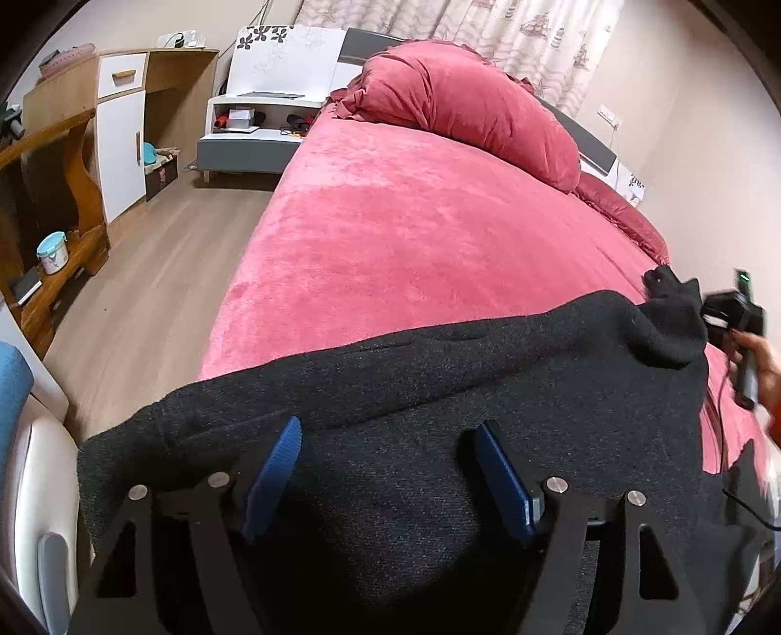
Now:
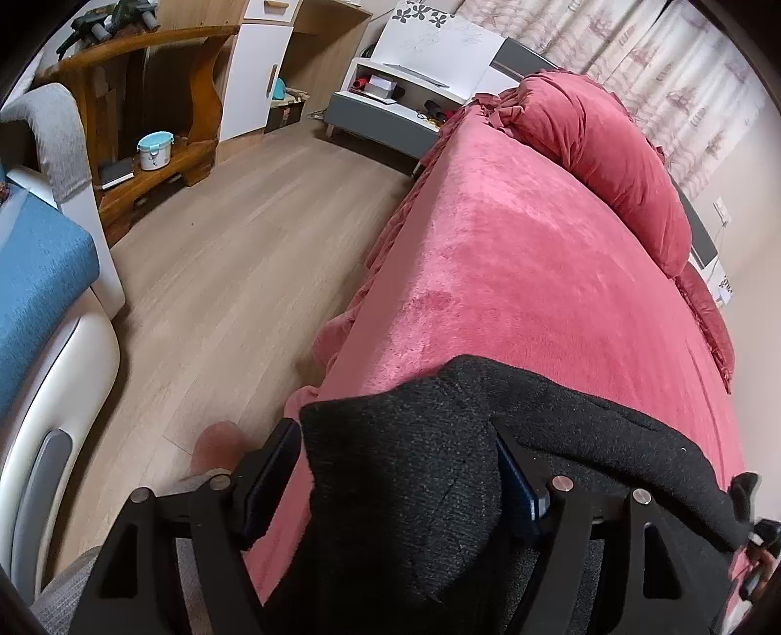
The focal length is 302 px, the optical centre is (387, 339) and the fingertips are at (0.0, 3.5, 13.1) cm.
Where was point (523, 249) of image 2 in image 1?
[333, 215]
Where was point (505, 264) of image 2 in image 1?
[308, 235]
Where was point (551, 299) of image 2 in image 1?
[361, 247]
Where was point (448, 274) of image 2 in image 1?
[251, 265]
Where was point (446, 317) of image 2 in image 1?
[243, 301]
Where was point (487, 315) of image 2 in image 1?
[281, 285]
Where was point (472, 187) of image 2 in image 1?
[291, 182]
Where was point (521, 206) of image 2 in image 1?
[341, 178]
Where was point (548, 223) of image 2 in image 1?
[375, 183]
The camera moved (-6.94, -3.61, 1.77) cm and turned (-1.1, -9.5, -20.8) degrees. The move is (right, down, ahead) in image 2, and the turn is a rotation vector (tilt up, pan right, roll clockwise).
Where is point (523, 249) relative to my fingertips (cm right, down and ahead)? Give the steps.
In image 1: (333, 215)
Lens distortion: too large to triangulate
Depth: about 20.2 cm
Right of the camera: about 10.1 cm
Down from the camera: about -6.7 cm
From the fingertips = (right, down, depth) - fingertips = (10.1, -6.7, 20.2) - (0.0, 3.5, 13.1) = (10.1, -10.2, 7.1) cm
Between the fingers? no
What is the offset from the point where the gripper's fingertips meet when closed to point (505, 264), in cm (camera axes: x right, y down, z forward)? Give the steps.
In image 1: (308, 235)
Lens distortion: too large to triangulate
Depth: about 18.1 cm
Right of the camera: about 7.7 cm
Down from the camera: about -4.8 cm
From the fingertips = (right, down, depth) - fingertips = (7.7, -4.8, 18.1) - (0.0, 3.5, 13.1) = (7.7, -8.3, 5.0) cm
Between the fingers? no
